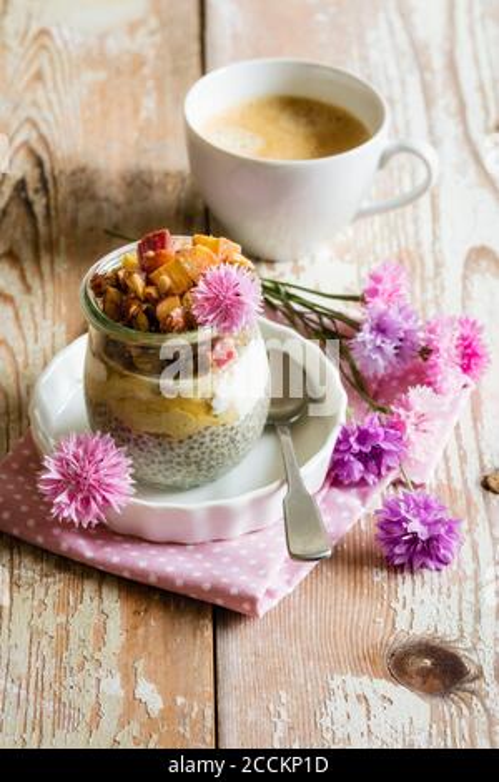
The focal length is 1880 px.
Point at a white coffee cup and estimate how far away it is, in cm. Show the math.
Pixel: (291, 185)
Edges: (188, 142), (428, 185)
Size in pixels = sqrt((428 - 188)**2 + (185 - 142)**2) = 244 px
True size ~ 12.2 cm
Depth = focal length * true size / size in pixels = 1880 * 12.2 / 244 = 94.0 cm
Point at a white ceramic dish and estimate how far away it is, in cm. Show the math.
Pixel: (230, 489)
Edges: (37, 443), (326, 463)
Size in pixels = sqrt((326 - 37)**2 + (463 - 443)**2) = 290 px
True size ~ 12.3 cm
Depth = focal length * true size / size in pixels = 1880 * 12.3 / 290 = 79.7 cm
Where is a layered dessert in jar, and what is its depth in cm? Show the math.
Pixel: (175, 356)
Edges: (165, 230), (188, 486)
Size in pixels = sqrt((188 - 165)**2 + (486 - 230)**2) = 257 px
True size ~ 10.4 cm
Depth = focal length * true size / size in pixels = 1880 * 10.4 / 257 = 76.1 cm
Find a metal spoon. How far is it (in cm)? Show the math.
Pixel: (296, 494)
Edges: (283, 353), (310, 559)
Size in pixels = sqrt((310 - 283)**2 + (559 - 353)**2) = 208 px
True size ~ 8.5 cm
Depth = focal length * true size / size in pixels = 1880 * 8.5 / 208 = 76.8 cm
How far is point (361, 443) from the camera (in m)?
0.808
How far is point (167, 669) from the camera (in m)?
0.737
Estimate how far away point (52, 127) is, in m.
1.059
